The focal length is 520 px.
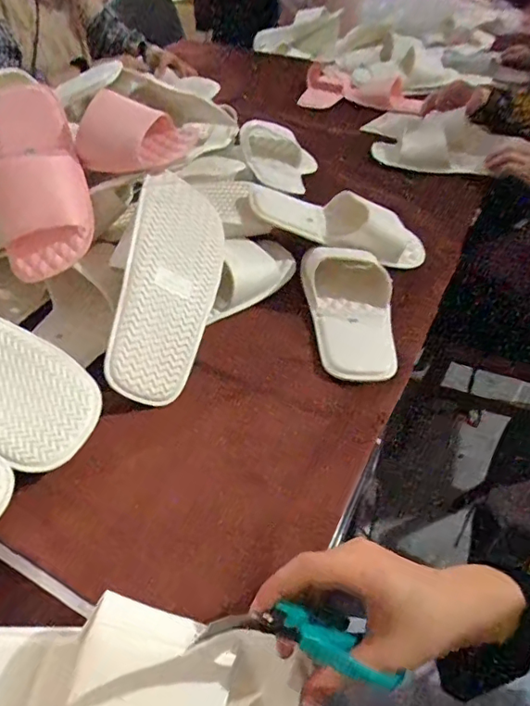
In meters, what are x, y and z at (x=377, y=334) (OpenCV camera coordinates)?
(0.126, -0.021, 0.583)

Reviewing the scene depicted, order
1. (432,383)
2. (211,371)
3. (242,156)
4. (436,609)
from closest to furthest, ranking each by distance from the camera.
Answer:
1. (436,609)
2. (211,371)
3. (242,156)
4. (432,383)

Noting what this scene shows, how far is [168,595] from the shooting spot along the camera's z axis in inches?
17.19

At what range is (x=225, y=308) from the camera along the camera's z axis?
61.3 cm

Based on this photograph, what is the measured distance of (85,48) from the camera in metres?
1.306

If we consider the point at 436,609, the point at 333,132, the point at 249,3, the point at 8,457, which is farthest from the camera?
the point at 249,3

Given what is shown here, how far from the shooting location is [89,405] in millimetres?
466

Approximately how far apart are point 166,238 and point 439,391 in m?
0.882

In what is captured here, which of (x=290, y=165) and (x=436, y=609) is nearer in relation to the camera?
(x=436, y=609)

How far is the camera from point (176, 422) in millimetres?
513

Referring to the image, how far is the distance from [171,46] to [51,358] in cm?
230.4

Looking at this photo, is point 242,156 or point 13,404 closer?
point 13,404

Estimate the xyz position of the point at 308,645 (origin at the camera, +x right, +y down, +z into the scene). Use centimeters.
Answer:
(2.3, 15.9, 28.1)

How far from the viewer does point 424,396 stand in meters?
1.236

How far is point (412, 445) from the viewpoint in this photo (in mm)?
1277

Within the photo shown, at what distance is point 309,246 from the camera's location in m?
0.672

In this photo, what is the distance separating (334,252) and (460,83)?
3.015 feet

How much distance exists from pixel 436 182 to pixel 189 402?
0.695m

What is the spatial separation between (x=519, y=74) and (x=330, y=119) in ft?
3.649

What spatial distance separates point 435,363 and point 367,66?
763mm

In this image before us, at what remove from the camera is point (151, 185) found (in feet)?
1.847

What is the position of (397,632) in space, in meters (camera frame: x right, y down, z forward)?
(0.078, 0.164, 0.302)
